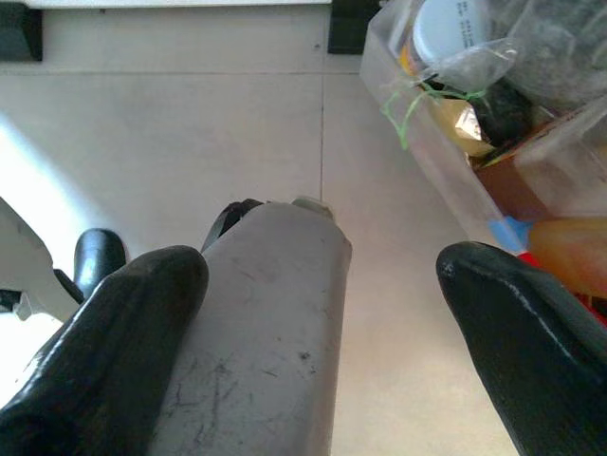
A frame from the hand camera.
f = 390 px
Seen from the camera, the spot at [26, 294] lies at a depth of 0.327 metres.
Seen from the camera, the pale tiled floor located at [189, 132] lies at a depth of 0.553 metres.
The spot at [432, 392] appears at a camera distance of 0.514 metres.
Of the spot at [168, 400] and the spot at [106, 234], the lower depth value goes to the spot at [168, 400].
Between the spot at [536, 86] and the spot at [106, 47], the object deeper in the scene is the spot at [106, 47].
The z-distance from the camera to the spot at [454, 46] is 0.298 metres.
